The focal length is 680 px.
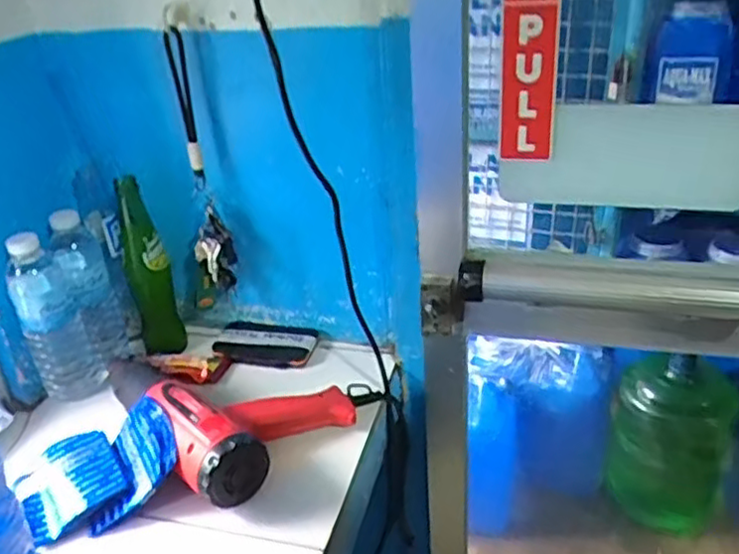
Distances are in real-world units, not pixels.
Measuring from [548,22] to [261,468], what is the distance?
492 millimetres

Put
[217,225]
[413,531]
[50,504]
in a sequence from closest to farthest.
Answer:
[50,504] < [217,225] < [413,531]

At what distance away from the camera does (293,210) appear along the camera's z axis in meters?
0.823

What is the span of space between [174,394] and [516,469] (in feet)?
3.593

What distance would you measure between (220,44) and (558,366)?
1.132m

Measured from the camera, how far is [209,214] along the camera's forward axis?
0.792m

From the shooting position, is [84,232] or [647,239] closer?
[84,232]

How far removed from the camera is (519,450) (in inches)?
62.52

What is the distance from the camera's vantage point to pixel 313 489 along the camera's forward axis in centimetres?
67.6

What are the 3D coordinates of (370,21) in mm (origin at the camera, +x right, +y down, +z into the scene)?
(1, -249, 664)

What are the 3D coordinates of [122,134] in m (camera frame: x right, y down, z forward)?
(-0.291, -0.168, 0.802)

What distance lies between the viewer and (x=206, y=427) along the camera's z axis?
645 millimetres

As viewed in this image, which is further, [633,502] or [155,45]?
[633,502]

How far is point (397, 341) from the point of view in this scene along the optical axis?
2.770ft

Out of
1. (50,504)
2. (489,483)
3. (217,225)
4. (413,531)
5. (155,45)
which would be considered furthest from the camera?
(489,483)

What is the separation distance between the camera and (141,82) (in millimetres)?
758

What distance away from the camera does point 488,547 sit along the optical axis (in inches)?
60.81

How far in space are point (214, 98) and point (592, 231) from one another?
1.038 m

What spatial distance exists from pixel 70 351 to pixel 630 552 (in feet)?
4.476

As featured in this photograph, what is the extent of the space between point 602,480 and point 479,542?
0.354m

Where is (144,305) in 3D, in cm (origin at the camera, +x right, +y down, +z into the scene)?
(-27.6, 3.5, 83.6)

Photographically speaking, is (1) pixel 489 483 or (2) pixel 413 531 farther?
(1) pixel 489 483

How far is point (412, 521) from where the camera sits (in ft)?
3.219
